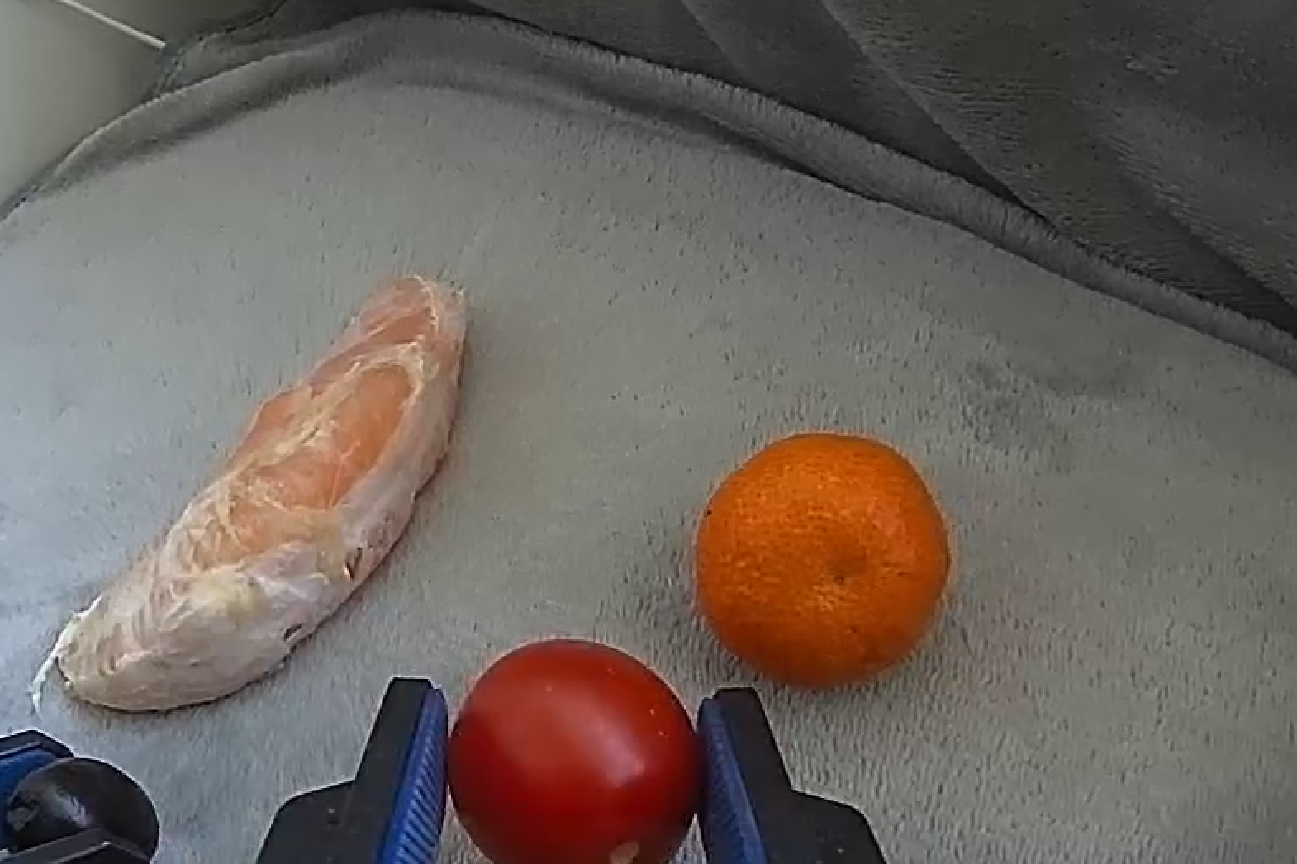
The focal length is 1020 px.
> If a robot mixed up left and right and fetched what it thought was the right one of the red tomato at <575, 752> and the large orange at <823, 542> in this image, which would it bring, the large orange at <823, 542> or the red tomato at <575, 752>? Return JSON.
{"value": "the red tomato"}
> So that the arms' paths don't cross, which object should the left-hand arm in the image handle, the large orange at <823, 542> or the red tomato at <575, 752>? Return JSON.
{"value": "the red tomato"}
